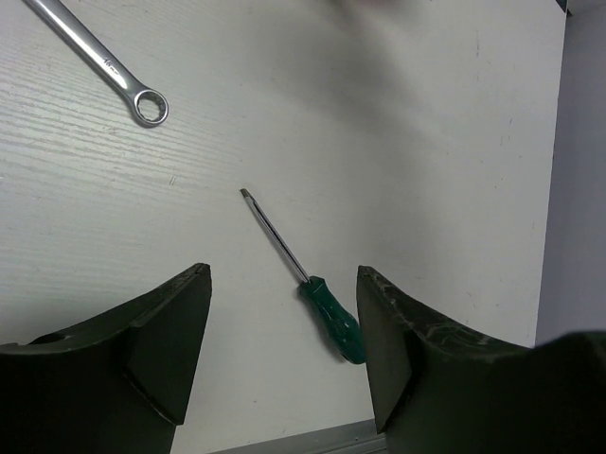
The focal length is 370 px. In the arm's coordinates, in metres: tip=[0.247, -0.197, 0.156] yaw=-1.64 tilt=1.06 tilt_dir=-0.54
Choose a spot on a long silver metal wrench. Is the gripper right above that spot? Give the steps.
Long silver metal wrench: at (112, 68)
Spot straight below the gripper: (162, 255)
Gap right in the picture ≈ -0.035 m
Gap up in the picture ≈ 0.121 m
Picture right, in the arm's axes = (cos(yaw), sin(yaw)) = (cos(-1.64), sin(-1.64)) = (-0.069, -0.998)
Picture up, in the arm's axes = (-sin(yaw), cos(yaw)) = (0.998, -0.069)
Move = gap right · picture right + gap up · picture up = -0.035 · (-0.069, -0.998) + 0.121 · (0.998, -0.069) = (0.123, 0.027) m
Target = tip + move = (0.247, -0.197) + (0.123, 0.027) = (0.370, -0.170) m
Length of the move = √(0.123² + 0.027²) = 0.126 m
Lined up (within 0.02 m)? 0.126 ≥ 0.02, so no
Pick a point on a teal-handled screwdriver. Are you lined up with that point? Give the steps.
Teal-handled screwdriver: at (342, 326)
Spot straight below the gripper: (162, 255)
Gap right in the picture ≈ 0.151 m
Gap up in the picture ≈ -0.069 m
Picture right, in the arm's axes = (cos(yaw), sin(yaw)) = (cos(-1.64), sin(-1.64)) = (-0.069, -0.998)
Picture up, in the arm's axes = (-sin(yaw), cos(yaw)) = (0.998, -0.069)
Move = gap right · picture right + gap up · picture up = 0.151 · (-0.069, -0.998) + (-0.069) · (0.998, -0.069) = (-0.079, -0.146) m
Target = tip + move = (0.247, -0.197) + (-0.079, -0.146) = (0.168, -0.343) m
Length of the move = √((-0.079)² + (-0.146)²) = 0.166 m
Lined up (within 0.02 m)? 0.166 ≥ 0.02, so no
